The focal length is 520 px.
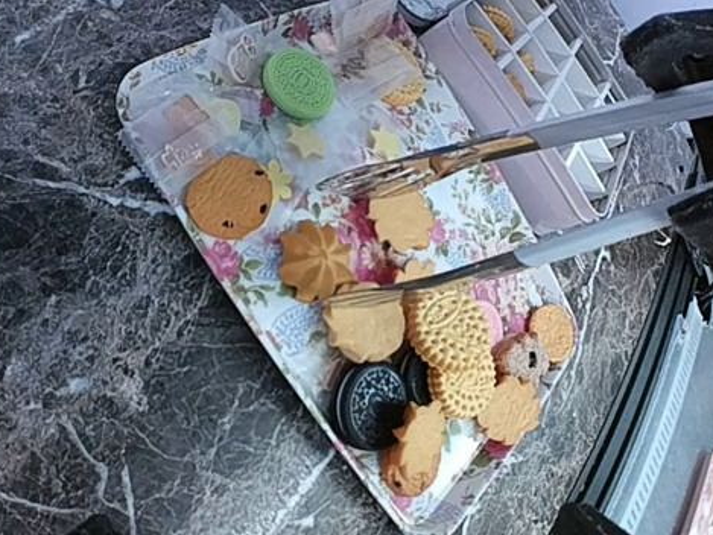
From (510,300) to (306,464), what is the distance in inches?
7.28

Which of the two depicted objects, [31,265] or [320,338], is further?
[320,338]

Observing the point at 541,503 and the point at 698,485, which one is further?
the point at 698,485

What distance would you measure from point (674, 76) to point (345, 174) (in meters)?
0.19

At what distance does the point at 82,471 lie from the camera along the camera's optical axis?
7.29 inches

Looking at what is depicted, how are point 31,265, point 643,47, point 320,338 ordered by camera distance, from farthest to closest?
point 320,338 > point 31,265 > point 643,47

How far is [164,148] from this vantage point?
0.711 ft

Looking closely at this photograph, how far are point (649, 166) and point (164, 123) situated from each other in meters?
0.58

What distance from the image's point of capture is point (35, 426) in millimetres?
179

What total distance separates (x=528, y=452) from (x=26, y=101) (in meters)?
0.37

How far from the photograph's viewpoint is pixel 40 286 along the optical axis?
0.19 metres

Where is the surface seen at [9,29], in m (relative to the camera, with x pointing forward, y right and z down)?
(0.198, -0.168, -0.118)

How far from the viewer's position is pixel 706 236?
0.346ft

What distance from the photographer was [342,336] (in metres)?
0.25

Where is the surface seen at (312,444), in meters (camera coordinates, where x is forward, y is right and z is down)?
(0.249, -0.021, 0.088)

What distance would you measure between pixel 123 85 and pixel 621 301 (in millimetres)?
448

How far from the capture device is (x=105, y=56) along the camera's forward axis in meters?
0.23

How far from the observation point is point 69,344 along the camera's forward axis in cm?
19.4

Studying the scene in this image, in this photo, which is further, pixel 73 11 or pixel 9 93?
pixel 73 11

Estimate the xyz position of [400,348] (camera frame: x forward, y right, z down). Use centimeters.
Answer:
(27.7, 2.4, 4.3)

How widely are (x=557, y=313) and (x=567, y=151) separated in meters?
0.12

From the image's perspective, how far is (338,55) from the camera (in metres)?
0.30

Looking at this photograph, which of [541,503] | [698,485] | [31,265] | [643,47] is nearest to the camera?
[643,47]
